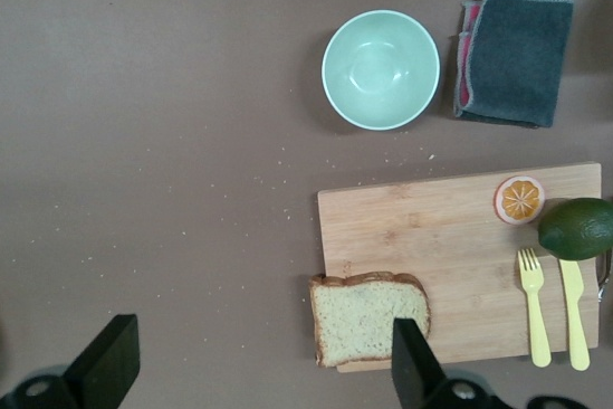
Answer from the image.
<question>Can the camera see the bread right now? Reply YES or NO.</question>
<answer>YES</answer>
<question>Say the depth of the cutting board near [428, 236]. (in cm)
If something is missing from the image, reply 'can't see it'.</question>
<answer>~52 centimeters</answer>
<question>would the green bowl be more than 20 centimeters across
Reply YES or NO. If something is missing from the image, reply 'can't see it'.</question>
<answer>NO</answer>
